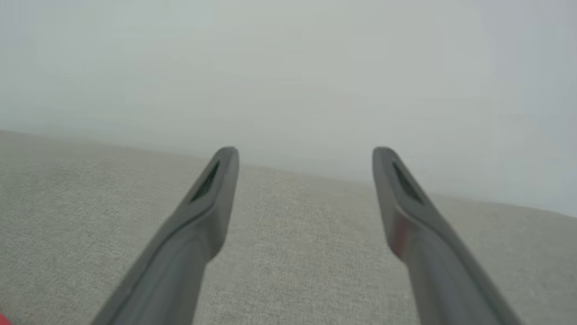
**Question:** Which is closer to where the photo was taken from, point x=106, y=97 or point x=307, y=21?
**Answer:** point x=307, y=21

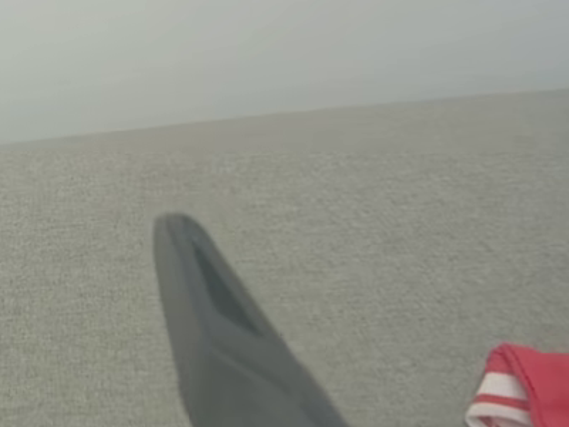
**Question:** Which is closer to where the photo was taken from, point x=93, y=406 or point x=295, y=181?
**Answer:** point x=93, y=406

